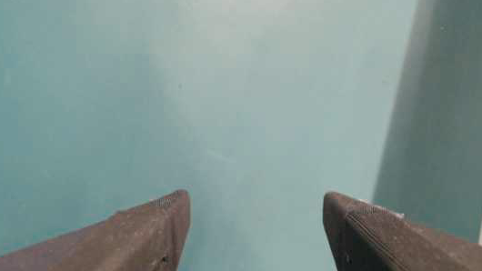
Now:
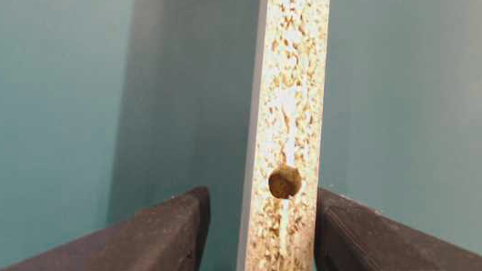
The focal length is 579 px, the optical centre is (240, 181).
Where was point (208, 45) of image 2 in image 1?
[460, 96]
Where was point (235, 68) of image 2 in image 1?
[480, 118]
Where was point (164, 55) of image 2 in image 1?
[424, 97]
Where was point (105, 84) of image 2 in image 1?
[376, 110]
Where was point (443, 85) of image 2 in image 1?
out of view
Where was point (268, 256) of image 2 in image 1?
out of view
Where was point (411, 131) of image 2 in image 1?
out of view
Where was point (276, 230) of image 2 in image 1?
out of view
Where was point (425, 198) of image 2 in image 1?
out of view
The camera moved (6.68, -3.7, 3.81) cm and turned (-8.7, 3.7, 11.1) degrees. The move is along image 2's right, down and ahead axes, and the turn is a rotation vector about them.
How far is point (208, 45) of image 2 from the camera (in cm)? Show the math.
Match in image 1: (460, 96)
Lens distortion: small
With the camera's turn undone = (460, 96) rotated by (8.7, -3.7, -11.1) degrees = (397, -32)
Disparity in x = 397 − 208 = 189 px
Pixels from centre = 397 − 240 = 157 px
Depth = (focal length × move right − pixels from centre × move ahead) ÷ disparity = (579 × 6.68 − 157 × 3.81) ÷ 189 = (3867.72 − 598.17) ÷ 189 = 3269.55 ÷ 189 = 17.3 cm
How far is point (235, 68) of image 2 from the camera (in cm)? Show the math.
Match in image 1: (480, 118)
Lens distortion: small
With the camera's turn undone = (480, 118) rotated by (8.7, -3.7, -11.1) degrees = (420, -13)
Disparity in x = 420 − 235 = 185 px
Pixels from centre = 420 − 240 = 180 px
Depth = (focal length × move right − pixels from centre × move ahead) ÷ disparity = (579 × 6.68 − 180 × 3.81) ÷ 185 = (3867.72 − 685.8) ÷ 185 = 3181.92 ÷ 185 = 17.2 cm
